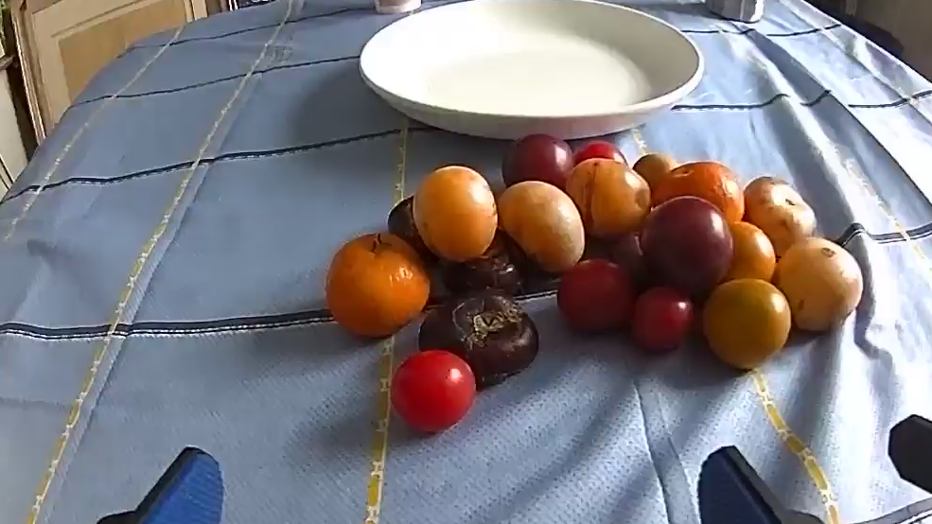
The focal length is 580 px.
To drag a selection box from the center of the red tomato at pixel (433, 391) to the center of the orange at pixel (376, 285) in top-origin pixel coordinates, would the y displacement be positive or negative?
negative
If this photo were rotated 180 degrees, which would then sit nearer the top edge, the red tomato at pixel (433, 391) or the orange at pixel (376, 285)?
the red tomato
